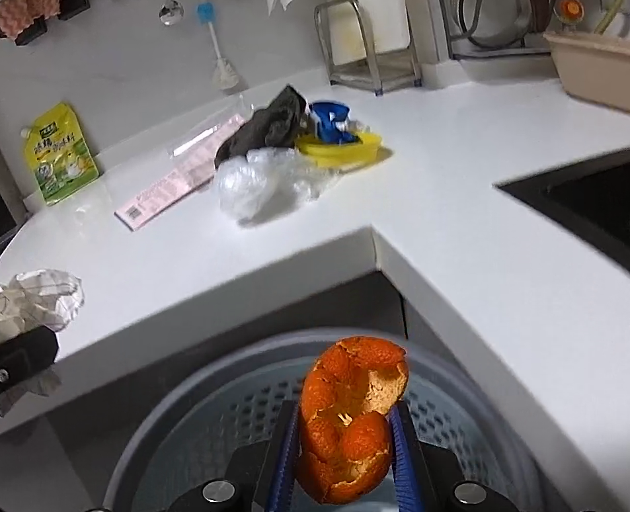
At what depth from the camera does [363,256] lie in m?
0.27

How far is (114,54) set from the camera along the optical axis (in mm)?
629

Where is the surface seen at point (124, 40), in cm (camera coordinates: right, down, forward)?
(-35.4, -41.4, 62.4)

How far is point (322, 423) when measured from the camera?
4.08 inches

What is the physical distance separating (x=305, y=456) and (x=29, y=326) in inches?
5.24

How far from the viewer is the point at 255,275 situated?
0.841ft

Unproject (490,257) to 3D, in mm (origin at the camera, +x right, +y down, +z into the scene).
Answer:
(94, -1, 207)

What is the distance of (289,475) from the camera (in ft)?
0.28

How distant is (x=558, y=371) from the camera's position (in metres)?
0.14

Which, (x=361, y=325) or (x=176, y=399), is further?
(x=361, y=325)

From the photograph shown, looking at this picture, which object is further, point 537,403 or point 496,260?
point 496,260

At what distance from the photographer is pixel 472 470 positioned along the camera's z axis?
22.5 centimetres

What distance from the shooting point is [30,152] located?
63.4 cm

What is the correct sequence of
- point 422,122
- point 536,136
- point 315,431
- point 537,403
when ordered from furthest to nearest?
point 422,122
point 536,136
point 537,403
point 315,431

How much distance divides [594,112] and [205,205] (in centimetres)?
45.7

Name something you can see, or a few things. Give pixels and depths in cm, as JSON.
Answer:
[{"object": "orange peel", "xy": [351, 421], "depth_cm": 10.9}, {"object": "bin", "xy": [182, 434], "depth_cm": 27.0}]

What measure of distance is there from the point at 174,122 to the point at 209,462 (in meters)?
0.64

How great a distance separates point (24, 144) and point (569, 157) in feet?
2.85
